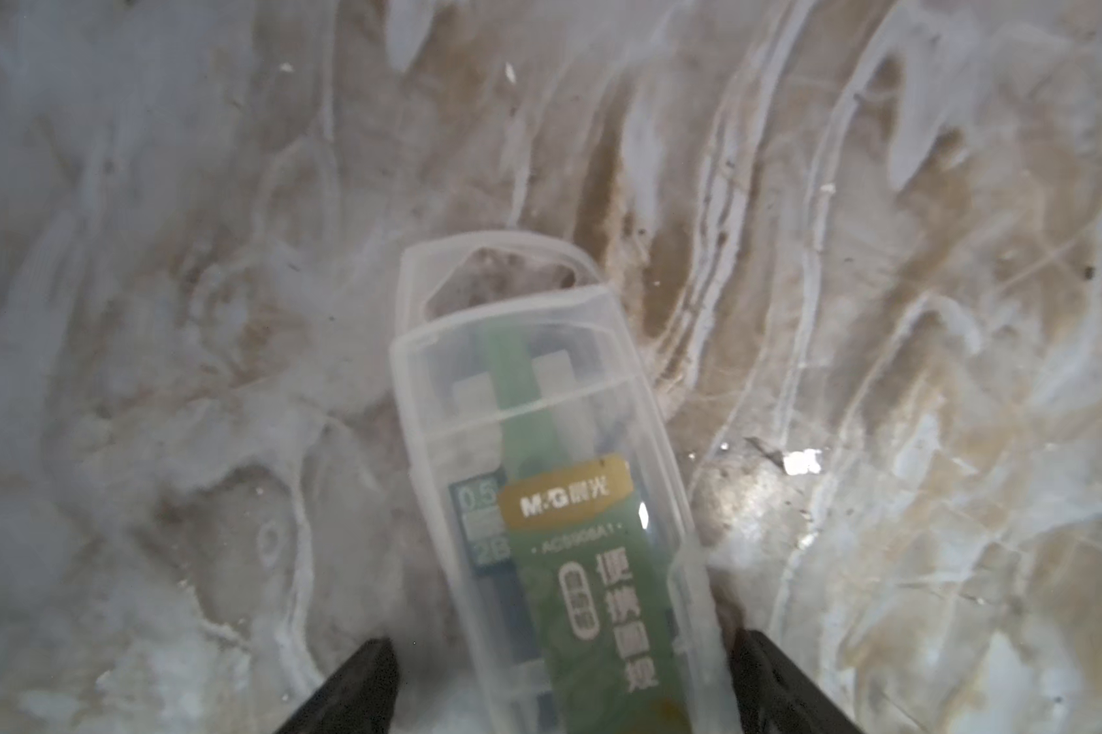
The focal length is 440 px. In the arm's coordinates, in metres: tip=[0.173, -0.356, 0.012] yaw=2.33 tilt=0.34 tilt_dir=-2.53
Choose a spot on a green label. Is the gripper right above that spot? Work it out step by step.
Green label: at (575, 512)
Where the gripper would land: (566, 656)
Error right in the picture ≈ 0.001 m
Error up in the picture ≈ 0.036 m
Picture right, in the arm's axes = (cos(yaw), sin(yaw)) = (cos(2.33), sin(2.33)) = (-0.688, 0.725)
Picture up, in the arm's axes = (-sin(yaw), cos(yaw)) = (-0.725, -0.688)
Move = error right × picture right + error up × picture up = 0.001 × (-0.688, 0.725) + 0.036 × (-0.725, -0.688) = (-0.027, -0.024) m
Target = tip + move = (0.173, -0.356) + (-0.027, -0.024) = (0.146, -0.380) m
Distance to move = √((-0.027)² + (-0.024)²) = 0.036 m
Lined up (within 0.02 m)? 0.036 ≥ 0.02, so no
